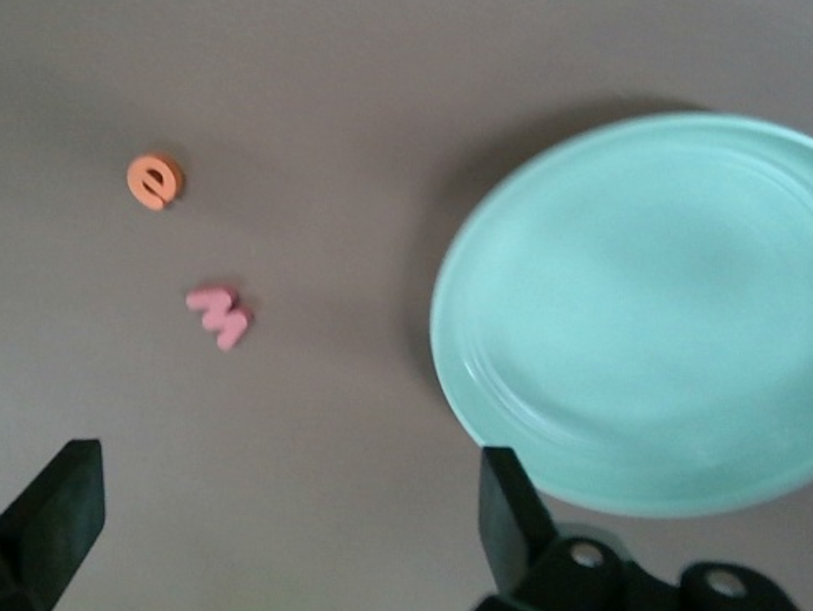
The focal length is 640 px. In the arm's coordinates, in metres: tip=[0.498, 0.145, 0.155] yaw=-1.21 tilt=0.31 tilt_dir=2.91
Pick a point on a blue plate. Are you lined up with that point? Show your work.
Blue plate: at (651, 304)
Spot straight below the gripper: (371, 228)
Error right in the picture ≈ 0.131 m
Error up in the picture ≈ -0.029 m
Picture right, in the arm's axes = (cos(yaw), sin(yaw)) = (cos(-1.21), sin(-1.21)) = (0.353, -0.936)
Picture up, in the arm's axes = (-sin(yaw), cos(yaw)) = (0.936, 0.353)
Move = error right × picture right + error up × picture up = 0.131 × (0.353, -0.936) + (-0.029) × (0.936, 0.353) = (0.019, -0.133) m
Target = tip + move = (0.498, 0.145) + (0.019, -0.133) = (0.517, 0.012) m
Distance to move = √(0.019² + (-0.133)²) = 0.134 m
Lined up (within 0.02 m)? 0.134 ≥ 0.02, so no
